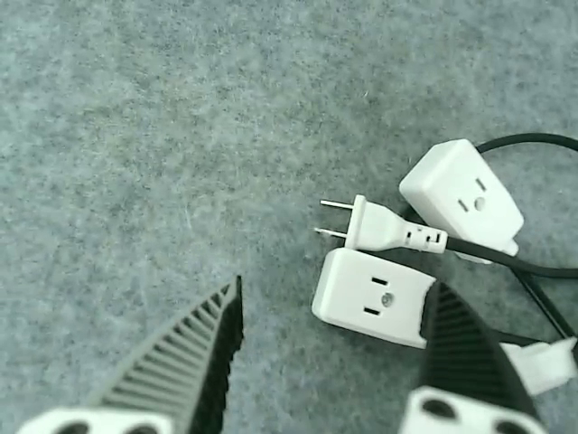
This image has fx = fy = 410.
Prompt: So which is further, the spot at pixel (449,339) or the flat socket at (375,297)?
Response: Measured from the camera, the farther of the spot at pixel (449,339) and the flat socket at (375,297) is the flat socket at (375,297).

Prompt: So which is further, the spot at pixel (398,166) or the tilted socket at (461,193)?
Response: Measured from the camera, the farther of the spot at pixel (398,166) and the tilted socket at (461,193) is the spot at pixel (398,166).

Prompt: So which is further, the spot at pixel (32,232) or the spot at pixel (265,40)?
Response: Measured from the camera, the farther of the spot at pixel (32,232) and the spot at pixel (265,40) is the spot at pixel (265,40).

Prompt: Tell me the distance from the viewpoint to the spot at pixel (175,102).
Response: By my estimate, the spot at pixel (175,102) is 184 millimeters from the camera.

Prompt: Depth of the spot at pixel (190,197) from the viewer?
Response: The camera sees the spot at pixel (190,197) at a depth of 177 millimeters.

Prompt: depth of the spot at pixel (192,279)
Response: The z-distance from the camera to the spot at pixel (192,279) is 171 millimeters.

